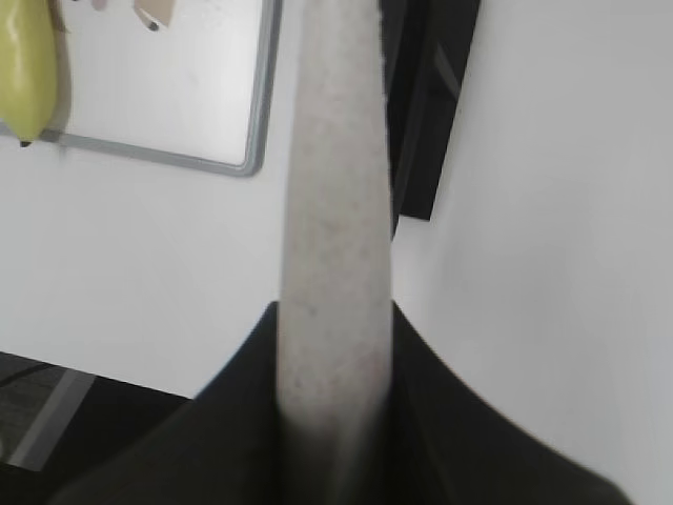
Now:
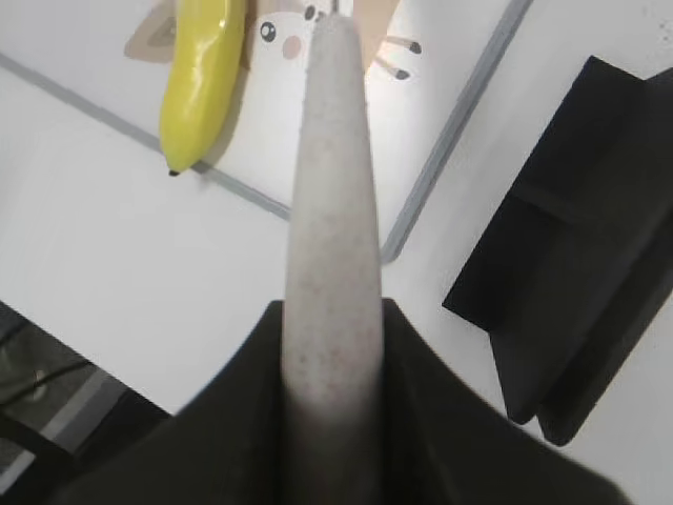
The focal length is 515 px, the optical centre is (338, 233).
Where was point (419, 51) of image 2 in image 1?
out of view
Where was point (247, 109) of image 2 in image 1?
[78, 68]
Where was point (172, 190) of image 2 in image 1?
[35, 167]
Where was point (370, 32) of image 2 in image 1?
out of view
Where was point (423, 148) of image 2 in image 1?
[247, 58]
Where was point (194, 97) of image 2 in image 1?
[18, 65]
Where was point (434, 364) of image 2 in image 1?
on the gripper
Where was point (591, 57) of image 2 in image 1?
out of view
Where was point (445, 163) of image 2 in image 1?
[272, 67]
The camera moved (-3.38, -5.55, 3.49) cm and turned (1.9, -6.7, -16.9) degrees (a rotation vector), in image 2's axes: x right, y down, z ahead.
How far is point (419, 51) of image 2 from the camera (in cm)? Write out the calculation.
In image 1: out of view, so can't triangulate
Depth by eye: about 28.2 cm
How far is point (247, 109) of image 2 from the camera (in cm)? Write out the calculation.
In image 1: (78, 68)
Lens distortion: small
With the camera's turn undone = (78, 68) rotated by (-1.9, 6.7, 16.9) degrees = (204, 37)
Parallax in y = 37 - 109 = -72 px
Pixels from centre = 37 - 233 = -196 px
Depth = (focal length * move down - pixels from centre * move ahead) / parallax = (515 * (-5.55) - (-196) * 3.49) / (-72) = (-2858.25 - (-684.04)) / (-72) = -2174.21 / (-72) = 30.2 cm
